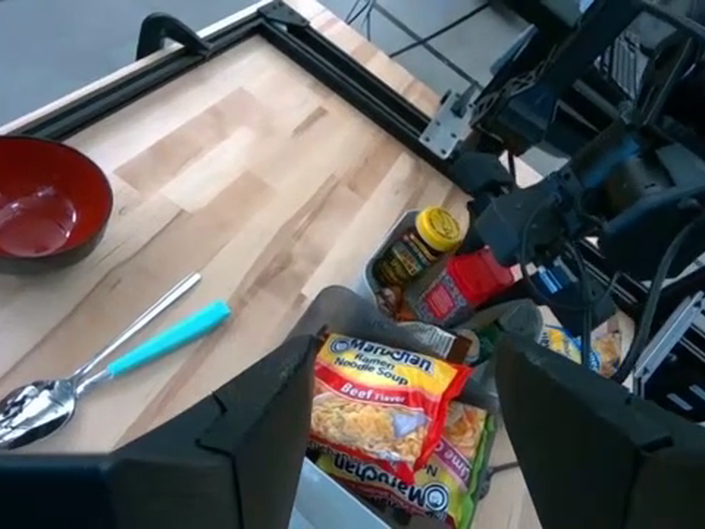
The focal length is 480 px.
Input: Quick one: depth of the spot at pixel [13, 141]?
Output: 374 millimeters
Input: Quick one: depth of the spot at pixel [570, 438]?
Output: 74 millimeters
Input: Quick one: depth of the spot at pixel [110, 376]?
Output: 371 millimeters
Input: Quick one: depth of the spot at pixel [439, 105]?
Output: 797 millimeters
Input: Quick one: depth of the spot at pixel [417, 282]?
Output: 492 millimeters
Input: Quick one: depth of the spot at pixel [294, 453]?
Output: 87 millimeters
